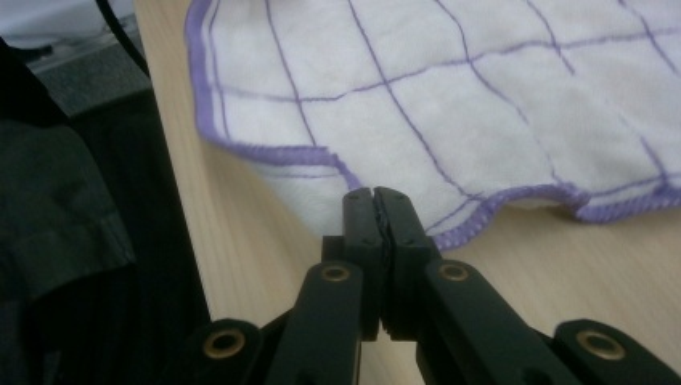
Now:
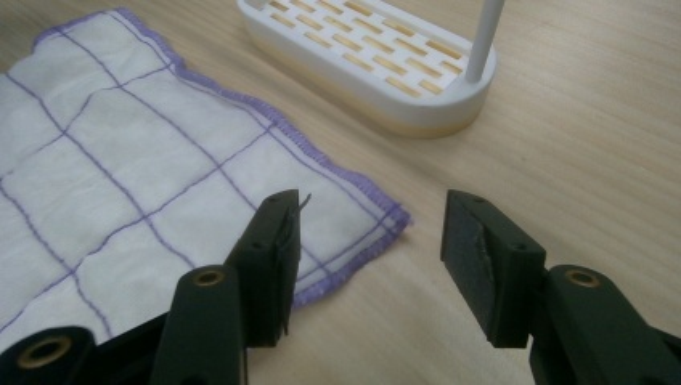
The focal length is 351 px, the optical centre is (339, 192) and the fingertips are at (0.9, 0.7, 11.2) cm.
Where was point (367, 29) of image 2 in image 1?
out of view
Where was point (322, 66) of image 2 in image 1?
out of view
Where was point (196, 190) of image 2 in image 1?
[617, 47]
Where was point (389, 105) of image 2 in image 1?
out of view
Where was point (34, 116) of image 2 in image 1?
out of view
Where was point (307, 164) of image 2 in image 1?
out of view
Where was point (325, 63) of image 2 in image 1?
out of view
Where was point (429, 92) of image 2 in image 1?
out of view
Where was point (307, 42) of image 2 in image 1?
out of view
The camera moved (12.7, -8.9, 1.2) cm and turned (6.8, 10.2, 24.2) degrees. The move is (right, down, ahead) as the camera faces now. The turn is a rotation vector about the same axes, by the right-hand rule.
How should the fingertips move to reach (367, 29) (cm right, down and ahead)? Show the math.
Match in image 1: out of view, so can't triangulate
Depth ≈ 20.5 cm
Right of the camera = (x − centre x) × depth ÷ focal length = (367 − 339) × 20.5 ÷ 351 = 1.6 cm
Down from the camera = (y − centre y) × depth ÷ focal length = (29 − 192) × 20.5 ÷ 351 = -9.5 cm
Offset = (right, down, depth) − fingertips = (1.6, -9.5, 20.5) − (0.9, 0.7, 11.2) = (0.7, -10.2, 9.3) cm
Would closing now pinch that exact spot? no
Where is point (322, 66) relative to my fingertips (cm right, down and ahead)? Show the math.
Match in image 1: out of view, so can't triangulate
Depth ≈ 18.6 cm
Right of the camera = (x − centre x) × depth ÷ focal length = (322 − 339) × 18.6 ÷ 351 = -0.9 cm
Down from the camera = (y − centre y) × depth ÷ focal length = (66 − 192) × 18.6 ÷ 351 = -6.7 cm
Offset = (right, down, depth) − fingertips = (-0.9, -6.7, 18.6) − (0.9, 0.7, 11.2) = (-1.8, -7.4, 7.4) cm
Would closing now pinch that exact spot? no
